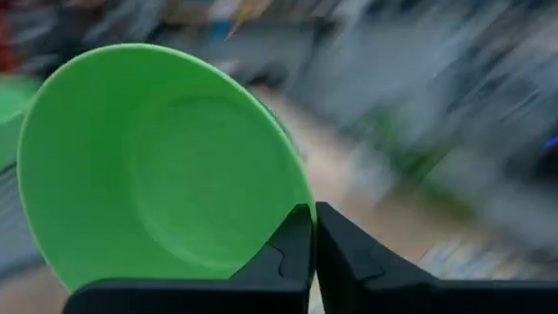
The 3D distance between the spot at pixel (409, 273) and the green bowl near (150, 165) comes to 12.6 centimetres.
The 3D distance between the spot at pixel (373, 217) and the spot at pixel (47, 236) comes to 40.5 centimetres.
The 3D distance between the spot at pixel (198, 129) and the spot at pixel (353, 199) comes to 38.2 centimetres.
The 3D distance between the spot at pixel (115, 175) and the spot at pixel (153, 71) comes to 5.9 centimetres.
